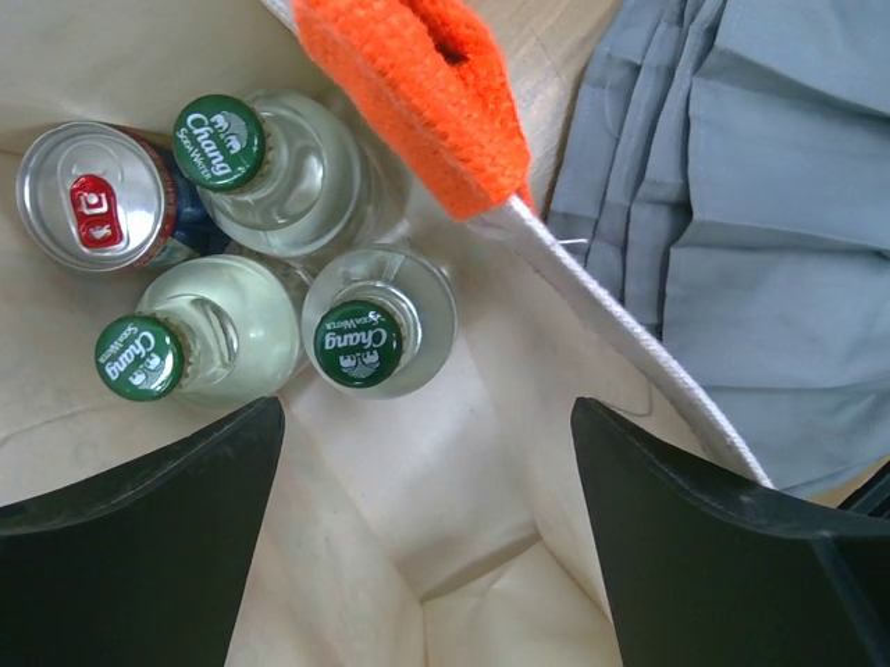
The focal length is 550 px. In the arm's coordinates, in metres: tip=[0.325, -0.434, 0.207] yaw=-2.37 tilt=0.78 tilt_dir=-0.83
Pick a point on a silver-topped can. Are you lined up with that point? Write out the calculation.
Silver-topped can: pixel (91, 196)
Spot straight below the gripper: (427, 374)
Gap right in the image: about -0.118 m
Gap up in the image: about 0.065 m
Image right, in the arm's axes = (cos(yaw), sin(yaw)) = (cos(-2.37), sin(-2.37)) = (-0.717, -0.697)
Image up, in the arm's axes = (-sin(yaw), cos(yaw)) = (0.697, -0.717)
Move = gap right * image right + gap up * image up = -0.118 * (-0.717, -0.697) + 0.065 * (0.697, -0.717) = (0.130, 0.036) m
Target = tip + move = (0.325, -0.434) + (0.130, 0.036) = (0.455, -0.398) m
Distance to move = sqrt(0.130^2 + 0.036^2) = 0.135 m
Lined up (within 0.02 m)? 0.135 >= 0.02, so no
